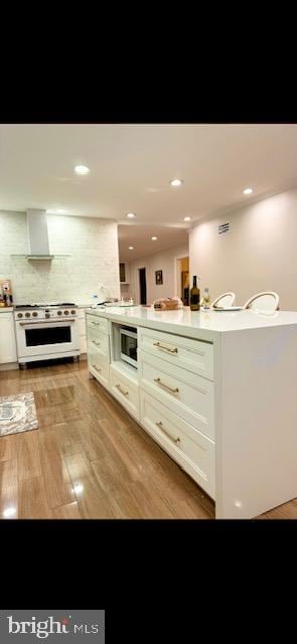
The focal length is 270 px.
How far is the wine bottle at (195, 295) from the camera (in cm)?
197.0
